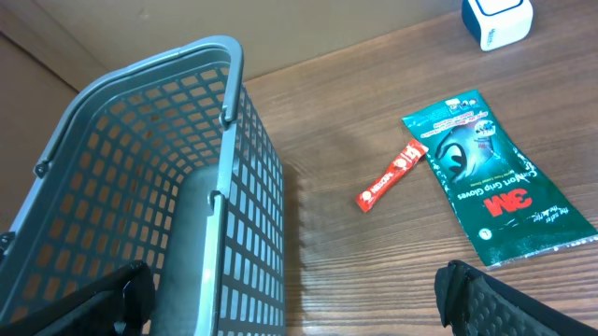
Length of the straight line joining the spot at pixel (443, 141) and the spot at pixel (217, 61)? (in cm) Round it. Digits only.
39
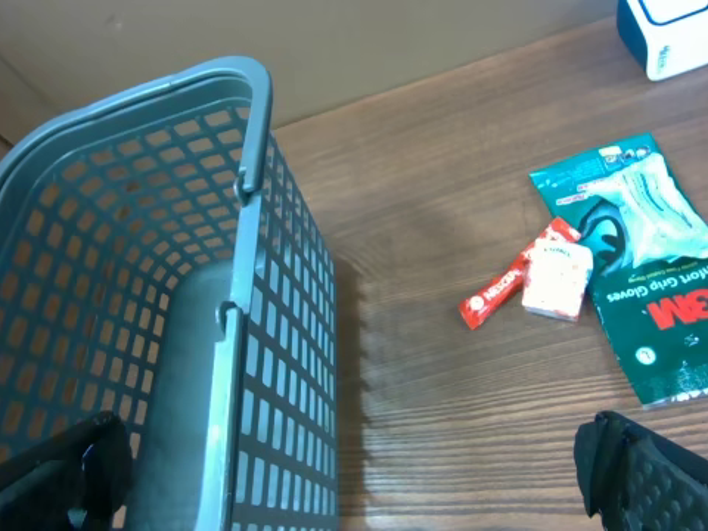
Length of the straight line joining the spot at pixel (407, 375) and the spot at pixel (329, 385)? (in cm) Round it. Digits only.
9
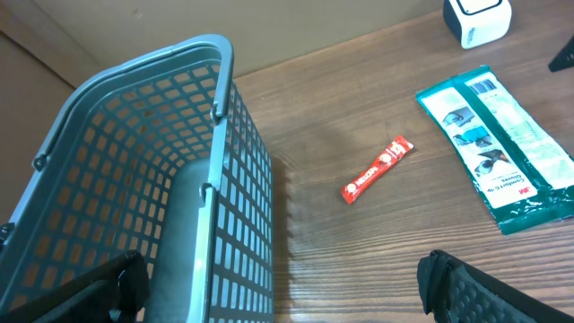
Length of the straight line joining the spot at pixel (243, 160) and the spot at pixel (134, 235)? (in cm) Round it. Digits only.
29
